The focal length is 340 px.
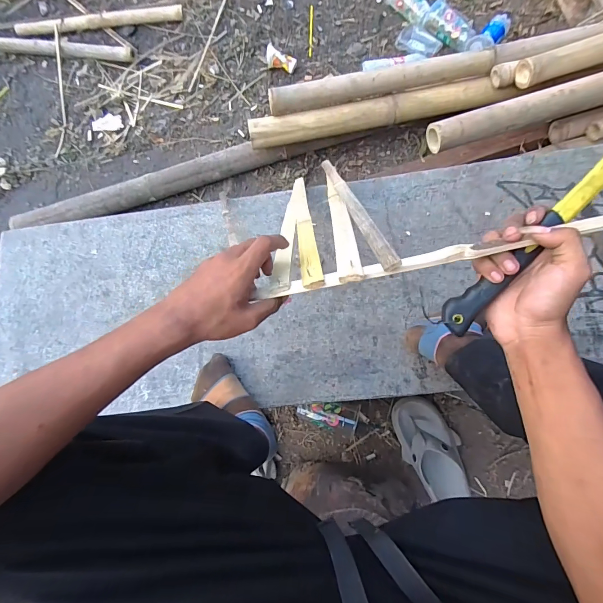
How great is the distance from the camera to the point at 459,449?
2.758ft

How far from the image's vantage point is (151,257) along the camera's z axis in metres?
0.734

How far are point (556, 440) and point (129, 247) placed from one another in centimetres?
78.5

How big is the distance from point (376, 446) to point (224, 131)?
3.427 feet

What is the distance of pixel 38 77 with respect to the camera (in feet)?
3.905

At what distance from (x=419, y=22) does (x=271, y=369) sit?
115.2cm

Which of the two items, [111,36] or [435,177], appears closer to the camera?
[435,177]

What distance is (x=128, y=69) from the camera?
1.157 meters

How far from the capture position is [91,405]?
10.37 inches

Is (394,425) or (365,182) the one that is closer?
(365,182)

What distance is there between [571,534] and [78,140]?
1478 mm

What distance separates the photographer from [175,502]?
0.353 m

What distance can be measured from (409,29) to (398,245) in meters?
0.834

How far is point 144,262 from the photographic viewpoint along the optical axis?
0.735 meters

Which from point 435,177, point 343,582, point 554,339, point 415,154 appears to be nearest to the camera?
point 554,339

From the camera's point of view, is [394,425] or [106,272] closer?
[106,272]

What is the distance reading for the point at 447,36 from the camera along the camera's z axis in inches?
40.46

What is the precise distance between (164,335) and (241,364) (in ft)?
1.289

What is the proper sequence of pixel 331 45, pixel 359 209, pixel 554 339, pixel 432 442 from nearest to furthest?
pixel 554 339, pixel 359 209, pixel 432 442, pixel 331 45

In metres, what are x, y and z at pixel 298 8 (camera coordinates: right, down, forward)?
(-0.011, -0.979, 1.131)

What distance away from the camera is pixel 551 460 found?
280mm

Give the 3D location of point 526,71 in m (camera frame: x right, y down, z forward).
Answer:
(0.531, -0.544, 0.799)

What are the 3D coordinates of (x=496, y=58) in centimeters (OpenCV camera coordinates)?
(48.5, -60.6, 84.2)
